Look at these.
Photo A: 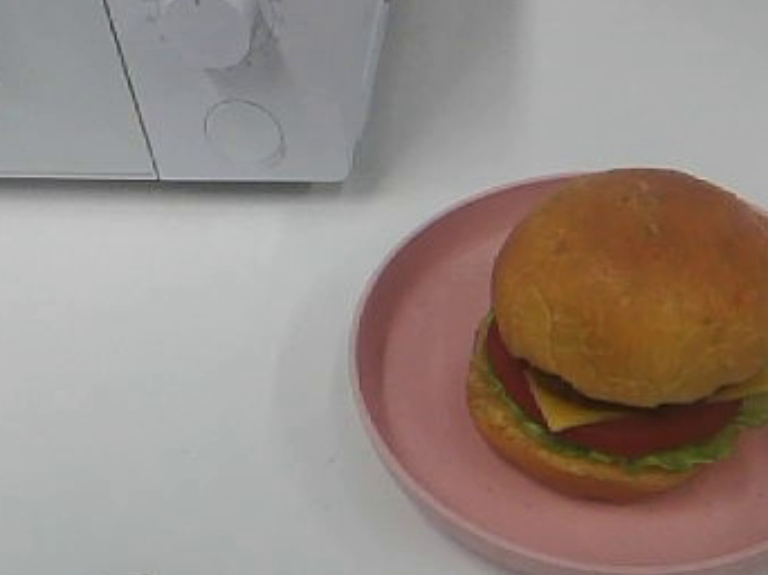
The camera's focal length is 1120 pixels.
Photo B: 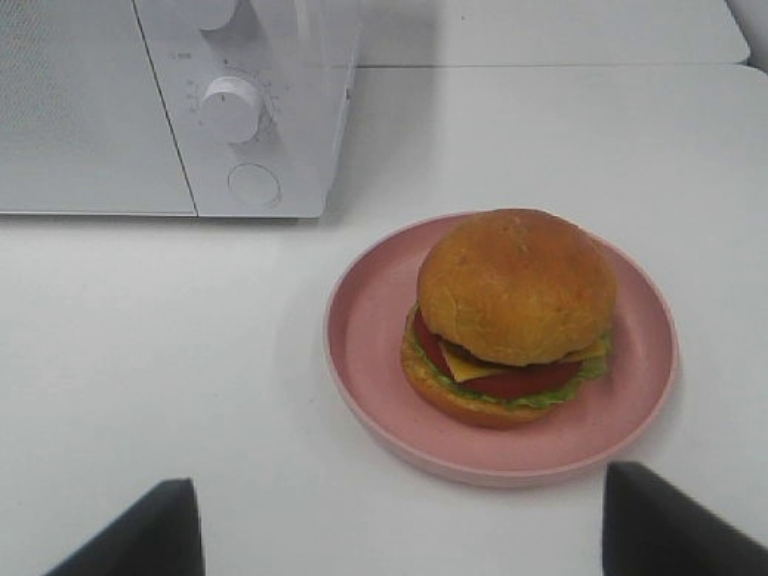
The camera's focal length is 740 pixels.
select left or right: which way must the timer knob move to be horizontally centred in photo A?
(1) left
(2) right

(2)

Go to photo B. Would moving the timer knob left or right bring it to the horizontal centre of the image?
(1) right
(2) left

(1)

